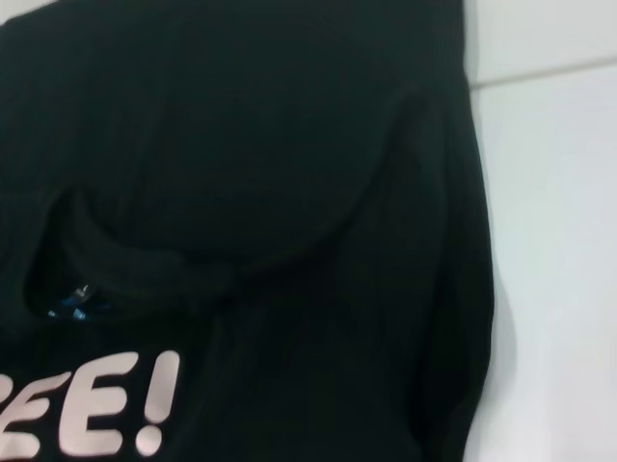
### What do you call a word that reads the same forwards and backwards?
A word that reads the same in both directions is called a palindrome.

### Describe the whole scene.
A dark, rumpled piece of fabric that looks like a garment covers most of the view, with pale printed letters at the lower left. It lies on a white surface with a thin seam, and a small bluish patch shows among the folds on the left.

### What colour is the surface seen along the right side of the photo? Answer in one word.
White

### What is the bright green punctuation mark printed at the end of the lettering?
The mark is an exclamation point, but it is pale pinkish-white rather than bright green.

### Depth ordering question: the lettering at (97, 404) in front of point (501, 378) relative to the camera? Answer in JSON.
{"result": false}

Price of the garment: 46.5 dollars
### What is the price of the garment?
The garment's price is 46.5 dollars.

